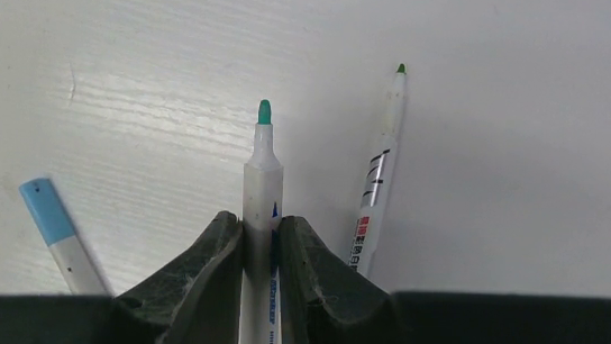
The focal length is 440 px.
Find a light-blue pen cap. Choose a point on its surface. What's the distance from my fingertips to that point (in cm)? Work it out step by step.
Where the fingertips would meet: pixel (261, 226), depth ~ 14.9 cm
Light-blue pen cap: pixel (40, 197), depth ~ 19.8 cm
Forward = object depth - fingertip depth = 19.8 - 14.9 = 4.9 cm
Right of the fingertips ~ -10.1 cm
Down from the fingertips ~ -0.7 cm
Straight-line distance = sqrt(forward**2 + right**2 + down**2) = sqrt(4.9**2 + (-10.1)**2 + (-0.7)**2) = 11.2 cm
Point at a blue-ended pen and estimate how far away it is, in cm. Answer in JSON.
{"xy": [78, 270], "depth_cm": 20.0}
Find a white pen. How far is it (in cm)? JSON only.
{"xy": [380, 169], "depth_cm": 19.0}
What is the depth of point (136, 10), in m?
0.198
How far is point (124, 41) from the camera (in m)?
0.199
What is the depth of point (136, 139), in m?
0.201
